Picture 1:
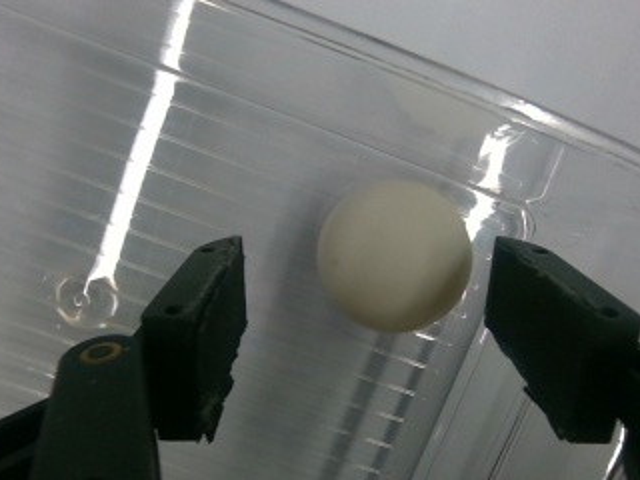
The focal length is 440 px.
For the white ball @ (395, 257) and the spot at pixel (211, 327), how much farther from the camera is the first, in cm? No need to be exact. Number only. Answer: 4
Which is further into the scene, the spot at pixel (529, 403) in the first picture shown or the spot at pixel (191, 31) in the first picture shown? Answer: spot at pixel (529, 403) in the first picture shown
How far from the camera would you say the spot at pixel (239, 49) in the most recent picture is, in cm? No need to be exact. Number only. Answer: 13
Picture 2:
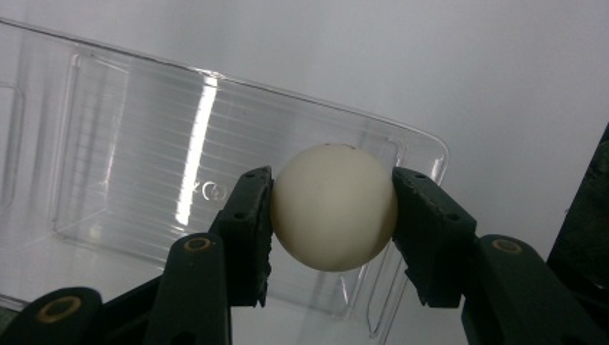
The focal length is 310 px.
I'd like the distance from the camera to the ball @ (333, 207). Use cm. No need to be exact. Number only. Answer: 8
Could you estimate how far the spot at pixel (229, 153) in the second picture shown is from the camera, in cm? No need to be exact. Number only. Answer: 24
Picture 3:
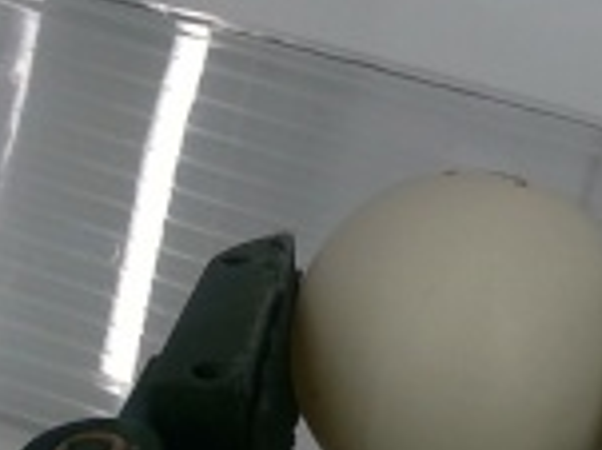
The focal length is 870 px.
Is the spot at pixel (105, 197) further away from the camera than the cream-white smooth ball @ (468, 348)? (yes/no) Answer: Yes.
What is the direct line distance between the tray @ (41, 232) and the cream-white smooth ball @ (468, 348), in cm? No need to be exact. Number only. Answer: 26
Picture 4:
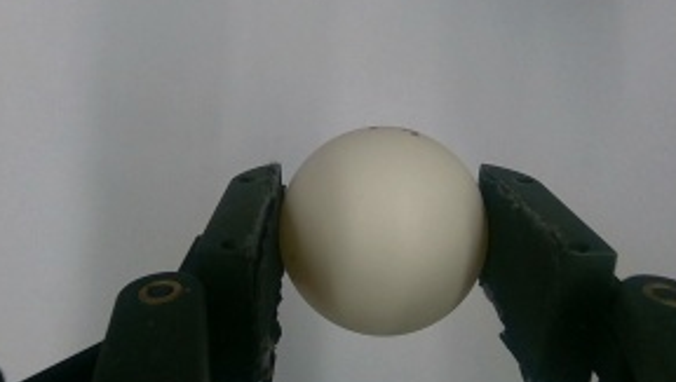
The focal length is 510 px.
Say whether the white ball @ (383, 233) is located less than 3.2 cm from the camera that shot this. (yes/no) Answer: No.
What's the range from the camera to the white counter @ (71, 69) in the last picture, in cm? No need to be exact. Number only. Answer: 25
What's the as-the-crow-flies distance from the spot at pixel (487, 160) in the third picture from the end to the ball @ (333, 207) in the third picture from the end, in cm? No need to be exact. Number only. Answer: 20
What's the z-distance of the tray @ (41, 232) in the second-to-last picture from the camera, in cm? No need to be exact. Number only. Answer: 31
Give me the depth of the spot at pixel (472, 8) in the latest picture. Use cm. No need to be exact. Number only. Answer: 23
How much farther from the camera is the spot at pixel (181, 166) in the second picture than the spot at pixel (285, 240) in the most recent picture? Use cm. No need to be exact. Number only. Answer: 16
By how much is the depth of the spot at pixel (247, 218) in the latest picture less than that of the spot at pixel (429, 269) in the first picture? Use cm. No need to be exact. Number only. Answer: 3
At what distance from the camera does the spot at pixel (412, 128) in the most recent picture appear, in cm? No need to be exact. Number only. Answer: 23
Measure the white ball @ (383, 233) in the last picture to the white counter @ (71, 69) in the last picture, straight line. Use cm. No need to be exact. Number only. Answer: 23
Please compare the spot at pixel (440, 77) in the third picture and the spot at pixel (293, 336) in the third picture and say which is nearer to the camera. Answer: spot at pixel (293, 336) in the third picture
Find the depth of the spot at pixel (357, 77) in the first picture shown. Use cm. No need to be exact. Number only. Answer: 13
